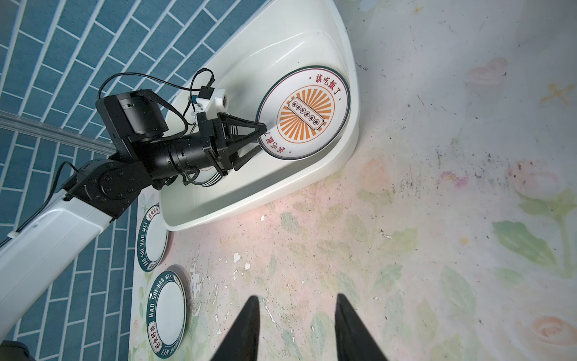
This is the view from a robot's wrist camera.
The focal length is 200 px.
1. Which object has the greater depth, the orange-sunburst plate at (x=304, y=112) or point (x=60, y=36)?
point (x=60, y=36)
2. Determine whether point (x=328, y=222) is located at a distance greater than 42 cm from the camera. Yes or no?
No.
3. Check: point (x=530, y=146) nearer than 14 cm to camera? Yes or no?
No.
4. Is point (x=423, y=234) or point (x=242, y=336) the nearer one?
point (x=242, y=336)
5. From the camera, how far is point (x=113, y=211)? I need it in centimeters.
26.4
6. Distance of point (x=321, y=255) from the lens? I need it in centimeters.
32.6
